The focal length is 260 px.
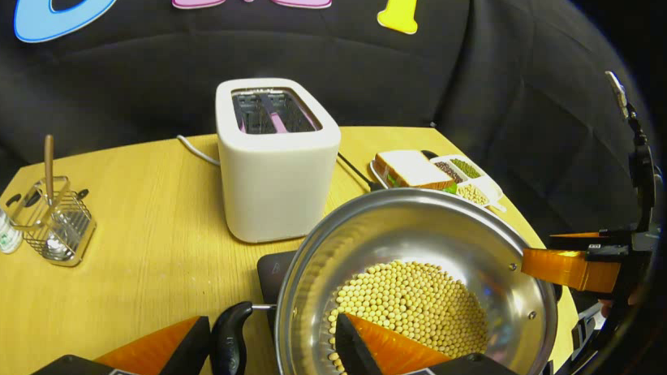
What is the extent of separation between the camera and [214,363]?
0.10m

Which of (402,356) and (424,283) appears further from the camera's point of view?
(424,283)

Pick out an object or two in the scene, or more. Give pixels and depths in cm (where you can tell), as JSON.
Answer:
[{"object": "black induction cooktop", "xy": [272, 270], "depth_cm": 23.1}, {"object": "wire utensil holder", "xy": [58, 223]}, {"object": "steel pot", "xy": [403, 238], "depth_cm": 24.2}, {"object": "white toaster", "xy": [273, 157], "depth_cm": 22.8}]

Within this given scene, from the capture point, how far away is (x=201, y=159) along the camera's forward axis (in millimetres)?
442

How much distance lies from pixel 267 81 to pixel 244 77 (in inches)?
9.97

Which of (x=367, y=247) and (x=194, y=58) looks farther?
(x=194, y=58)

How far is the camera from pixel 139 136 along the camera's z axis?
0.53m

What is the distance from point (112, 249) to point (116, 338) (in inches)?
5.76

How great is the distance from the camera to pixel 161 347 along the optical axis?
78 millimetres

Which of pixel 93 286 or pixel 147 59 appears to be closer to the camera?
pixel 93 286

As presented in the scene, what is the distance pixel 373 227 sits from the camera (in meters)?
0.22

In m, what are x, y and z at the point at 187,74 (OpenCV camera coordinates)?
(-0.315, -0.305, 0.480)

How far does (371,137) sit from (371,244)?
40.0 centimetres

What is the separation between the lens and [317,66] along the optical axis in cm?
60.0

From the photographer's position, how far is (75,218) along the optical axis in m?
0.23

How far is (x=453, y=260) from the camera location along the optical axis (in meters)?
0.24

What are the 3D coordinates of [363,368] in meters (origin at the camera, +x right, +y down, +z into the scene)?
(0.018, 0.086, 0.086)

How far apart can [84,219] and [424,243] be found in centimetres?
43.8
